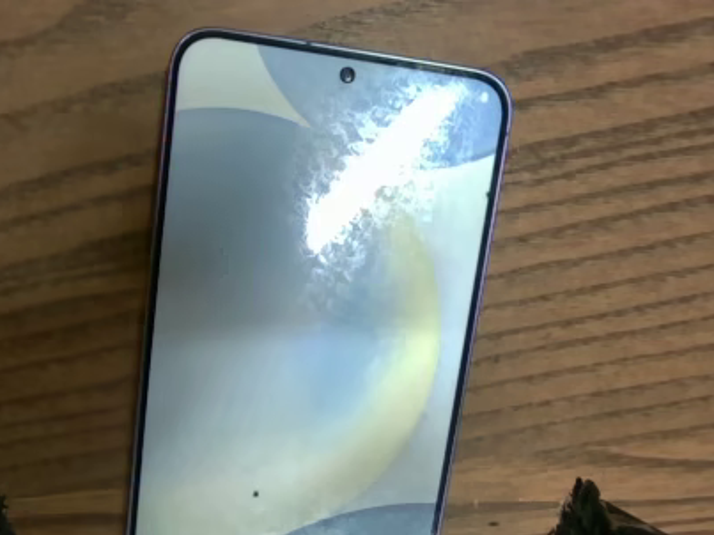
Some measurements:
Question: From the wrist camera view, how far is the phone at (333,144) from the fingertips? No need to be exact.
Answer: 8 centimeters

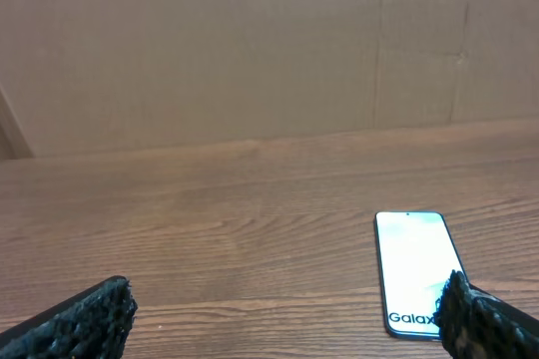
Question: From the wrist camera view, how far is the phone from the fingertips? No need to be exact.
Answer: 25 centimeters

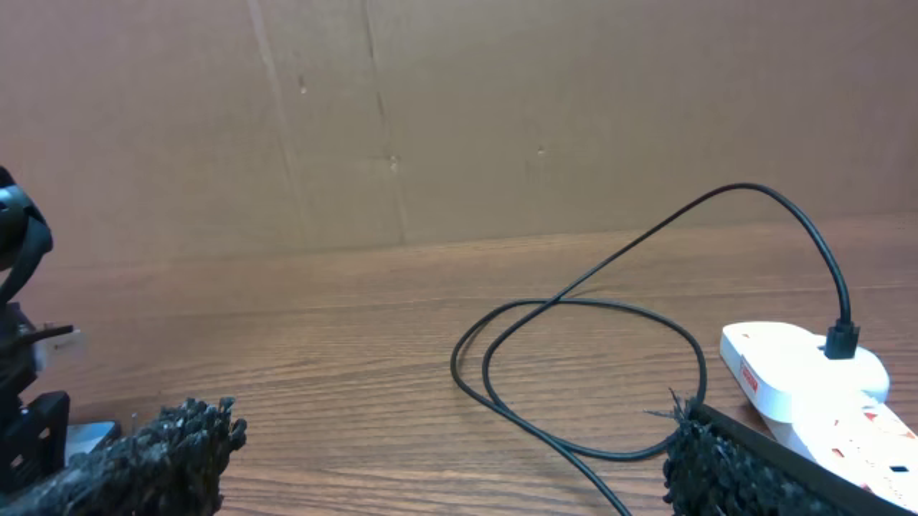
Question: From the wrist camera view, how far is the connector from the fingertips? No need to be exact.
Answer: 30 centimeters

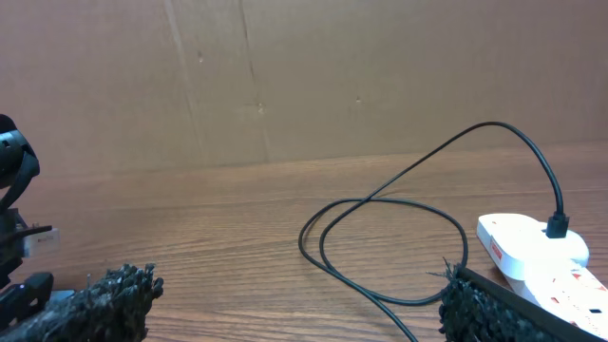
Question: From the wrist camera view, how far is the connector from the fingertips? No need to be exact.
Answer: 30 centimeters

